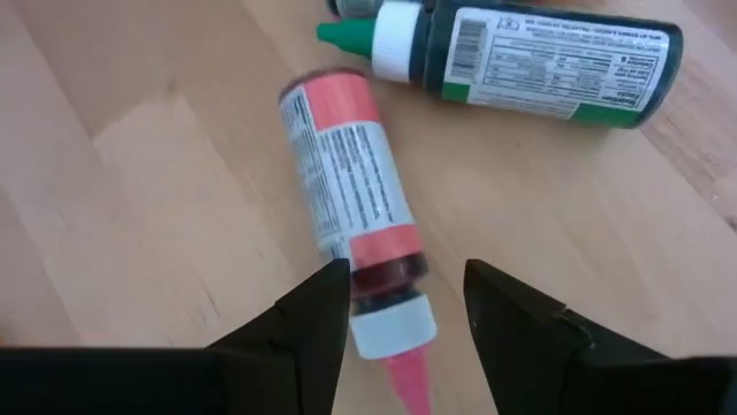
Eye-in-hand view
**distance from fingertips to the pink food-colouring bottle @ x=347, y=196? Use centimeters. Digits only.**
3.2

